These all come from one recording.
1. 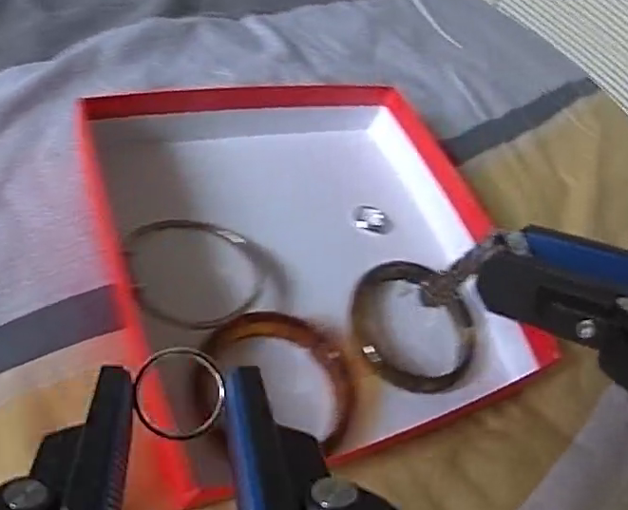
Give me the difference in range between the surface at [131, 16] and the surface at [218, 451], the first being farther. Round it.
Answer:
approximately 16 centimeters
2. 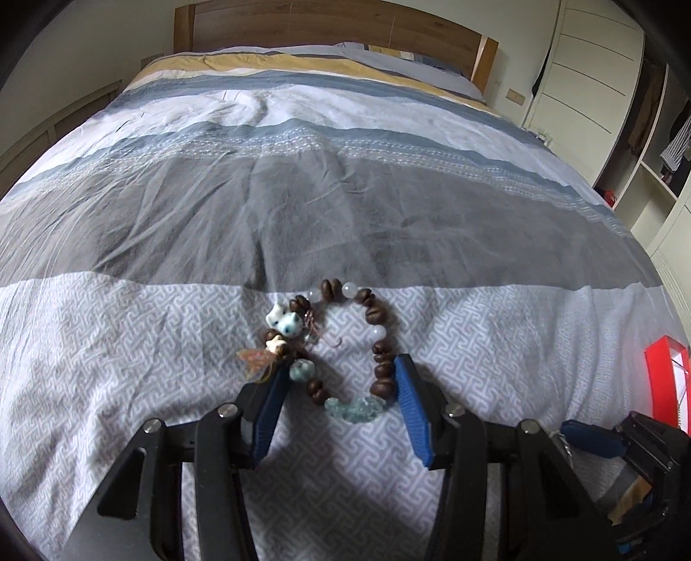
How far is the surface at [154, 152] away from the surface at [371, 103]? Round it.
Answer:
approximately 41 centimeters
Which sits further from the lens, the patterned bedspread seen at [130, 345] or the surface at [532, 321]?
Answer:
the surface at [532, 321]
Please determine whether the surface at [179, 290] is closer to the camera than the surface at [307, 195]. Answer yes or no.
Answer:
yes
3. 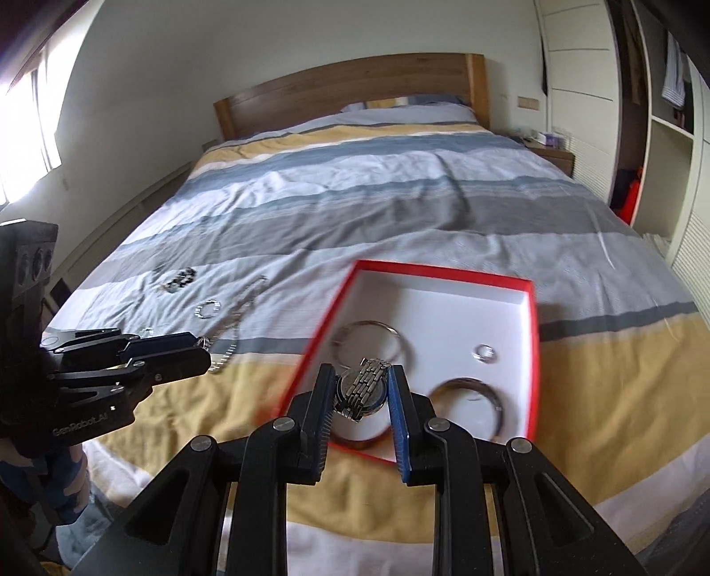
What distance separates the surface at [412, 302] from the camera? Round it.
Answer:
approximately 31 centimeters
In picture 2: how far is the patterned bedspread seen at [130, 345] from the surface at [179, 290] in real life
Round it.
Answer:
approximately 4 centimeters
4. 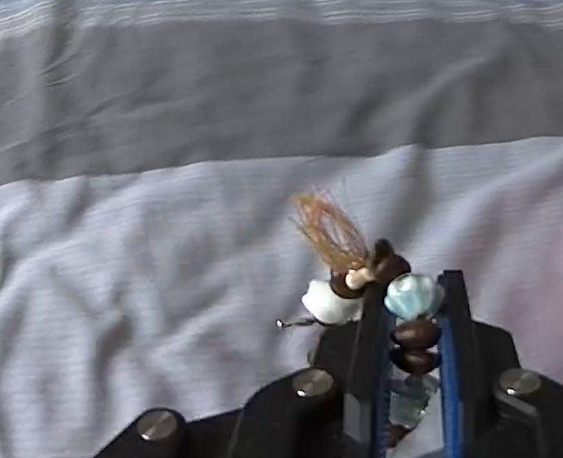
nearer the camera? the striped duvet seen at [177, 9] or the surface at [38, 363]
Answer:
the surface at [38, 363]
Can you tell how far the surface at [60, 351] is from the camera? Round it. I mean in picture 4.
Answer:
approximately 22 centimeters
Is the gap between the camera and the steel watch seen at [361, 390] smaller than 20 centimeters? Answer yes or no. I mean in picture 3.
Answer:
yes
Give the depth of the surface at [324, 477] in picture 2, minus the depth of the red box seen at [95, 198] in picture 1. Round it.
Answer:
-17 centimeters
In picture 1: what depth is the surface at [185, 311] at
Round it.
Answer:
approximately 27 centimeters
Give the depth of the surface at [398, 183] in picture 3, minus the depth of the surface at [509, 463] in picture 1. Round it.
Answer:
31 centimeters
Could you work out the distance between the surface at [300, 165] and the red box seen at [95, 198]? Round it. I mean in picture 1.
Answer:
approximately 14 centimeters
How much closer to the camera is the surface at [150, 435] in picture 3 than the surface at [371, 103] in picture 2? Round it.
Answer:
21 centimeters
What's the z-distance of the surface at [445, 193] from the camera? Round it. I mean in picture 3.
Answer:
approximately 50 centimeters
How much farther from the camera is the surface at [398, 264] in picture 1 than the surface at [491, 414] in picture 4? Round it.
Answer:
25 centimeters
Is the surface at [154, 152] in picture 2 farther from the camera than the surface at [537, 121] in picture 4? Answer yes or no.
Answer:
no
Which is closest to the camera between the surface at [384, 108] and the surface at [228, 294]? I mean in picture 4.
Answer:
the surface at [228, 294]
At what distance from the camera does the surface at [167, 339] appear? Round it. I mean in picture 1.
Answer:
approximately 25 centimeters
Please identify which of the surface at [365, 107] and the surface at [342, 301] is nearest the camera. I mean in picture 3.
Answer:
the surface at [342, 301]
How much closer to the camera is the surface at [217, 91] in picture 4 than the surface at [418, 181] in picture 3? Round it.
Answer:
24 centimeters
